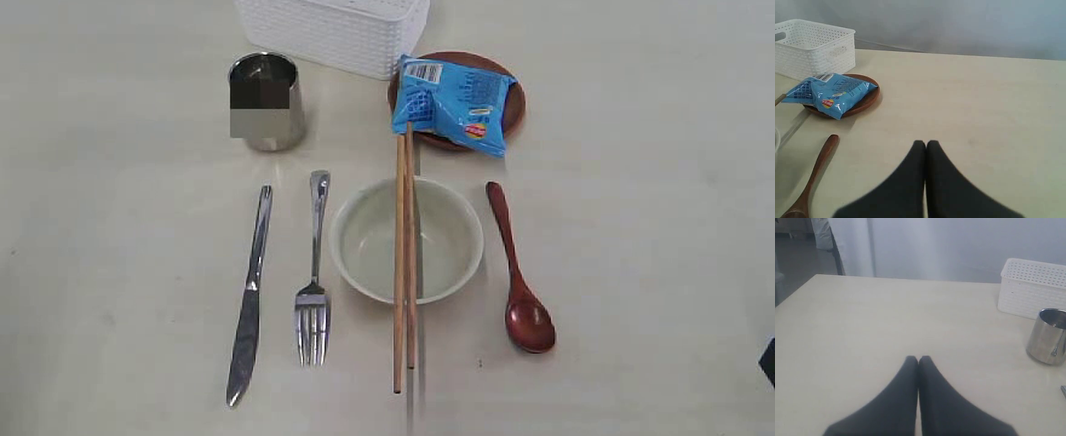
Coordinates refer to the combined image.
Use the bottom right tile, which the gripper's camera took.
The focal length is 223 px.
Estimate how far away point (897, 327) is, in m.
0.49
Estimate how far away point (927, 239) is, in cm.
81.8
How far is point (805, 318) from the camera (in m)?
0.51
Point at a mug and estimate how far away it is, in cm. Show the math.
Pixel: (1048, 336)
Edge pixels: (1046, 308), (1046, 364)
Size in pixels = 364 - 308 = 56 px
True size ≈ 9.8 cm
Depth = focal length * true size / size in pixels = 223 * 9.8 / 56 = 39.0 cm
